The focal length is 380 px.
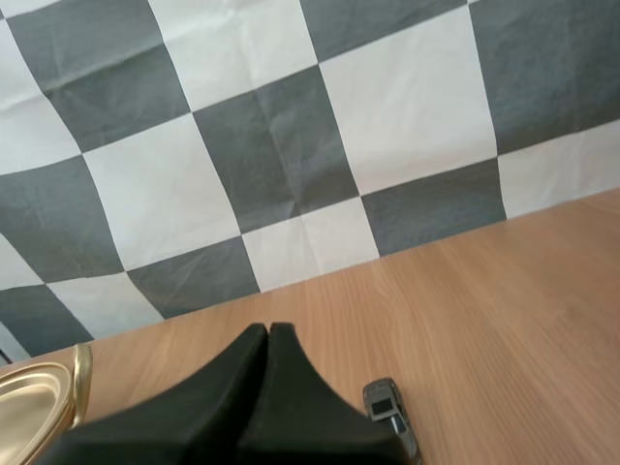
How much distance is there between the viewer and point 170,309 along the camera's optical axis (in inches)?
19.69

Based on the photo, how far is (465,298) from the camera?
348mm

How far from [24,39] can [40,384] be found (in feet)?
1.21

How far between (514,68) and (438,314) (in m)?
0.26

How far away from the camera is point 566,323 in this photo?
28.7 centimetres

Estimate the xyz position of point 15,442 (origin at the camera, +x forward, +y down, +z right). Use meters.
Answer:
(0.274, 0.151, -0.218)

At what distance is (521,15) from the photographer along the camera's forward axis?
0.36 meters

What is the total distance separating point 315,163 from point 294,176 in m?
0.03

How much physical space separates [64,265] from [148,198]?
16.8 cm

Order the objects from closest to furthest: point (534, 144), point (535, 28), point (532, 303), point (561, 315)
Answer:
point (561, 315)
point (532, 303)
point (535, 28)
point (534, 144)

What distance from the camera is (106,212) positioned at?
18.60 inches

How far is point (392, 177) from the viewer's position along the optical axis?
43.4 centimetres

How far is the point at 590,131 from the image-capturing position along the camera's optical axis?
391 millimetres

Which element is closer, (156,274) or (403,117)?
(403,117)

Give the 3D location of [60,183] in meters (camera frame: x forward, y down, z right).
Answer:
(0.467, -0.066, -0.316)

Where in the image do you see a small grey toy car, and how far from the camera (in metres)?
(389, 412), 0.244 metres

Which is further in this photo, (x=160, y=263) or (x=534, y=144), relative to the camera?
(x=160, y=263)

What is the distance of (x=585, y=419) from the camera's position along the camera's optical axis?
223 mm
